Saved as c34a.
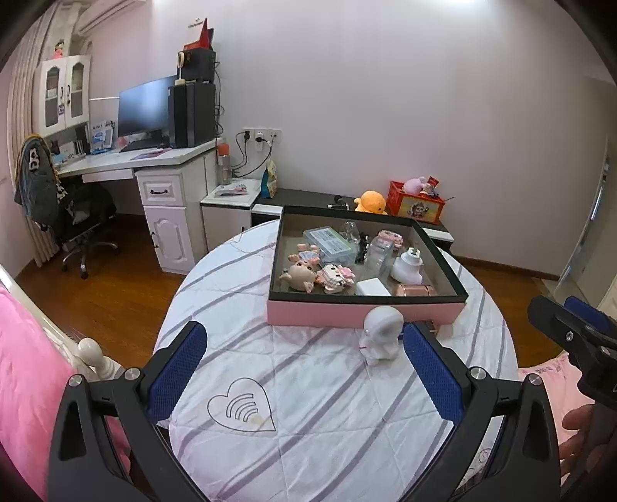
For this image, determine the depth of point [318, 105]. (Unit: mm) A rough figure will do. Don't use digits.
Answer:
one thousand two hundred millimetres
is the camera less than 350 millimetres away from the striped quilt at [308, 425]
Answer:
yes
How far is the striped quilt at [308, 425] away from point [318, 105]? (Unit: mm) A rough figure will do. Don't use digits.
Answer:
one thousand four hundred fifty-four millimetres
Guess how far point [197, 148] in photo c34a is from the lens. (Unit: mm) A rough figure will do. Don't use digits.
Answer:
one thousand forty-six millimetres
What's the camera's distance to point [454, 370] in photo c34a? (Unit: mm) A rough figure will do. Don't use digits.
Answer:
sixty-five millimetres
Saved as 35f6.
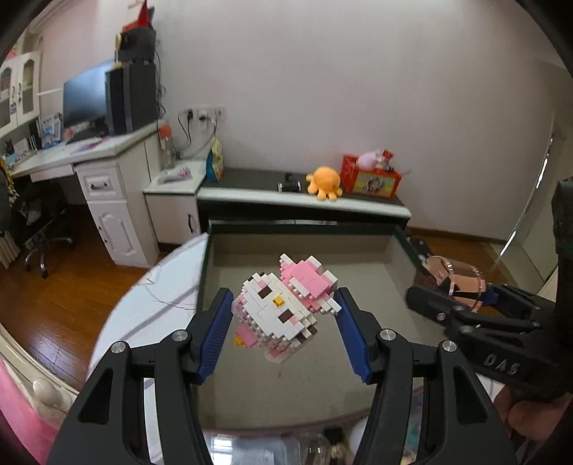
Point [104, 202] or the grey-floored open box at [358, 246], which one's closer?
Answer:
the grey-floored open box at [358, 246]
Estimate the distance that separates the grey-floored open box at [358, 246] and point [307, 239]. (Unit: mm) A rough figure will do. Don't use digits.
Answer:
eighty-six millimetres
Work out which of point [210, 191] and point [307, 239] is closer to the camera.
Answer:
point [307, 239]
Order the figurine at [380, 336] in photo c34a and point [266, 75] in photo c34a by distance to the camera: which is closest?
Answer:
the figurine at [380, 336] in photo c34a
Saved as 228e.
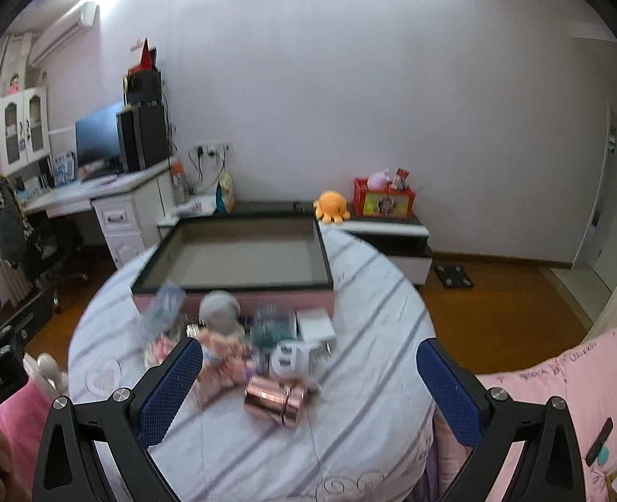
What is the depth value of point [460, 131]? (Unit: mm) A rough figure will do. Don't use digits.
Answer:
one thousand two hundred ninety-five millimetres
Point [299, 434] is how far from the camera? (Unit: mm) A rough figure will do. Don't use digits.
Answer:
one hundred ninety-five millimetres
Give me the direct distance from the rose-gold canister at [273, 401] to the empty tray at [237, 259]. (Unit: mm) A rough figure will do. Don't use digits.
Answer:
two hundred ninety-four millimetres
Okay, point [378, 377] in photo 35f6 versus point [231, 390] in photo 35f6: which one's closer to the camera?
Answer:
point [378, 377] in photo 35f6
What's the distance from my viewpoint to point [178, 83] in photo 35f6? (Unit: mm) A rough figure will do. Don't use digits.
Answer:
nine hundred thirty-seven millimetres
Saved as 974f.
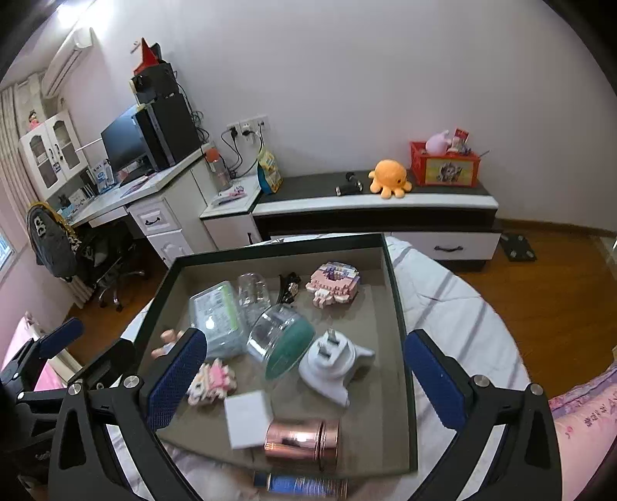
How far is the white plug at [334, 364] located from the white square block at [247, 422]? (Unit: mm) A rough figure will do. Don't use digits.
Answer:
ninety-two millimetres
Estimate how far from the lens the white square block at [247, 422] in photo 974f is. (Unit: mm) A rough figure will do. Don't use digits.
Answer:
one hundred sixty-four millimetres
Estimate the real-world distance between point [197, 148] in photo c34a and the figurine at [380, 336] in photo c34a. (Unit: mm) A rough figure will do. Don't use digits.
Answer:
one thousand one hundred ninety-nine millimetres
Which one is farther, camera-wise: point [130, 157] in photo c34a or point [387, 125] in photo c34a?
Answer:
point [387, 125] in photo c34a
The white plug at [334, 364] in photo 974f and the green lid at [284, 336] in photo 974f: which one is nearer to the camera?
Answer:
the white plug
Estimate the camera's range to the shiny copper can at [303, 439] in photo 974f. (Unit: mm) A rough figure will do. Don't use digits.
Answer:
one hundred thirty-one millimetres
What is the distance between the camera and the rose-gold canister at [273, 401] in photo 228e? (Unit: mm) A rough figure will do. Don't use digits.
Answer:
one hundred ninety-seven millimetres
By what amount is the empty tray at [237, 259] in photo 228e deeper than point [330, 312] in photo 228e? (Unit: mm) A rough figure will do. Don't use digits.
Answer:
one hundred eighteen millimetres
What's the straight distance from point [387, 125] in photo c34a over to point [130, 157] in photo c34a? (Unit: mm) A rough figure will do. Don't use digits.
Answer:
one thousand five hundred seventeen millimetres
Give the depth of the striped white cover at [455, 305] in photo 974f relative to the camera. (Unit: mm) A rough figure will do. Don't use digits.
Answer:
two hundred twenty-four millimetres
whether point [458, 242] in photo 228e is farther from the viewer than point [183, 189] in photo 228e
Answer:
yes
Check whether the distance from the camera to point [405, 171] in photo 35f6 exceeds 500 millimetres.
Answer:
yes
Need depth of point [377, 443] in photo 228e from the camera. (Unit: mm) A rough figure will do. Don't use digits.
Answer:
one hundred eighty-five millimetres
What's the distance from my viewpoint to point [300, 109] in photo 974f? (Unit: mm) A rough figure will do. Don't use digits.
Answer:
one thousand twenty-two millimetres
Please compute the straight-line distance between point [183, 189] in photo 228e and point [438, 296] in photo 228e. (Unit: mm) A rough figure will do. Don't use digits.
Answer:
one thousand six hundred eighty-nine millimetres
